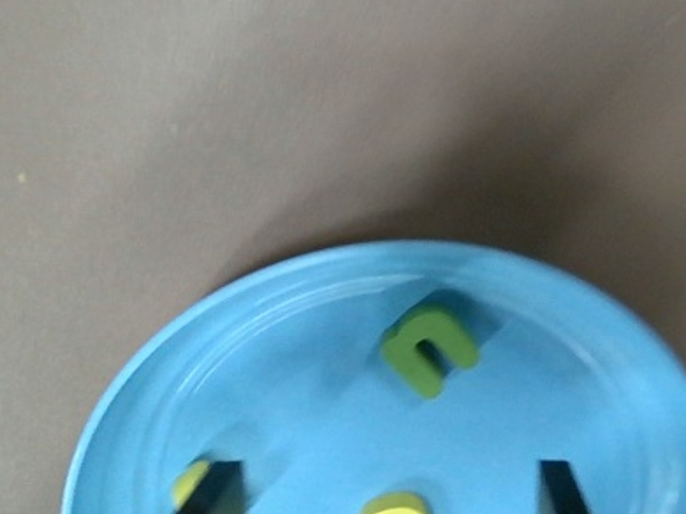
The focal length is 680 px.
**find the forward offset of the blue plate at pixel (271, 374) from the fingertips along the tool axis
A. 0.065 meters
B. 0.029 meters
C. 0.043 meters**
C.

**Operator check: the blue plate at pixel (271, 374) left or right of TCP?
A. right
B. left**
B.

